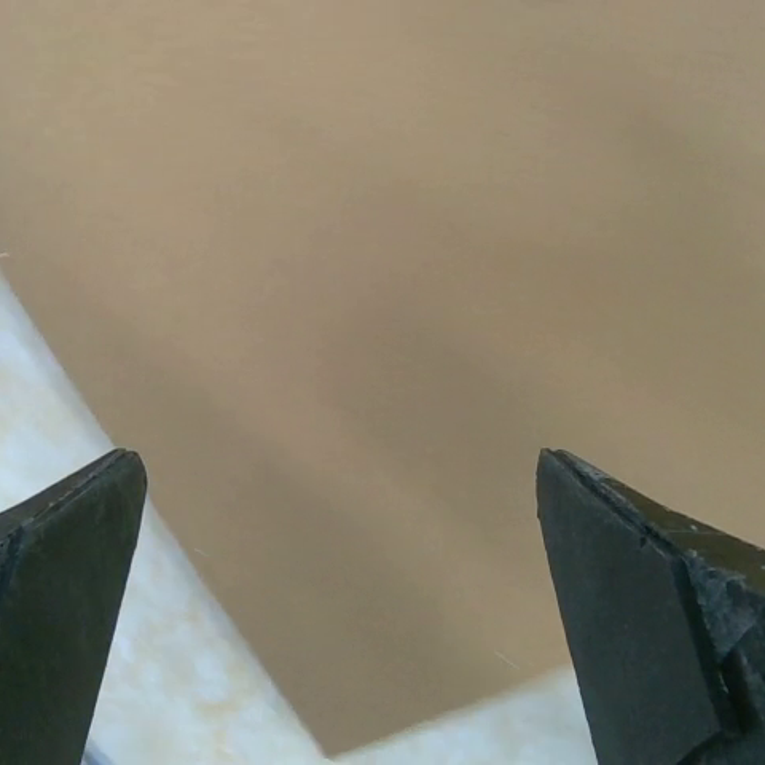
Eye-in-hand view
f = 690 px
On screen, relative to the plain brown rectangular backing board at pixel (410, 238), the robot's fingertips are lower.
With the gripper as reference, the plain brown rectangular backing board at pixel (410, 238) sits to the right.
